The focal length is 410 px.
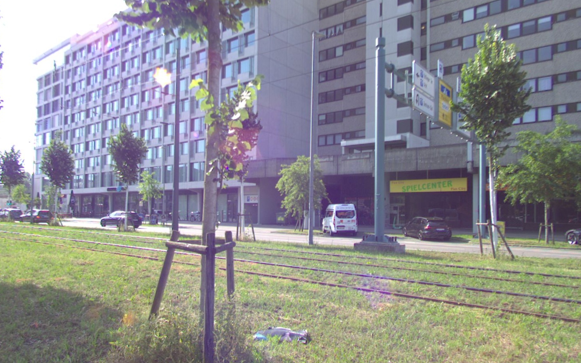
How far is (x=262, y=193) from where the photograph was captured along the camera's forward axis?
46.1m

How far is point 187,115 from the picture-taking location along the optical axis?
53123mm

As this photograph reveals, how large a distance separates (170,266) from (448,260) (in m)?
7.87

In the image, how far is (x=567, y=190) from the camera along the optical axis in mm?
24645

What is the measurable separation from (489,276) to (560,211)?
4274cm

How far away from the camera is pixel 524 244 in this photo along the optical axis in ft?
78.9

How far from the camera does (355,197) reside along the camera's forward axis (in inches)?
1761

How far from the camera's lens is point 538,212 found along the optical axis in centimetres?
4784

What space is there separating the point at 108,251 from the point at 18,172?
30823 mm

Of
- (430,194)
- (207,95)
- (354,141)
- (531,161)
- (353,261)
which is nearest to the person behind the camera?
(207,95)

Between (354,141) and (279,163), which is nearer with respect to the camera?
(279,163)

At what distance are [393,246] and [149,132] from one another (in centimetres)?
5116

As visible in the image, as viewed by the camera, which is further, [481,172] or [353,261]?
[481,172]

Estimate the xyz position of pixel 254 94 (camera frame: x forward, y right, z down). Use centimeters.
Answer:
(364, -32, -74)

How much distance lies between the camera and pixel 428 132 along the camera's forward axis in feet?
153

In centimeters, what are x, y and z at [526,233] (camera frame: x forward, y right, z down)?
(3170, 1720, 378)

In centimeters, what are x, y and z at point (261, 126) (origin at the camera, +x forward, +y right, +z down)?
(1883, -134, -242)

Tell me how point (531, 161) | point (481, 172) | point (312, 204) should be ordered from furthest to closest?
point (481, 172)
point (531, 161)
point (312, 204)

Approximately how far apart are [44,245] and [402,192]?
28600mm

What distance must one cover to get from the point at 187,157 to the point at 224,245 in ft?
127

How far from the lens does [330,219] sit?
3130 centimetres

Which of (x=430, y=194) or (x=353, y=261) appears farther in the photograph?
(x=430, y=194)

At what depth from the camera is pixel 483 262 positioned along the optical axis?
11853 millimetres
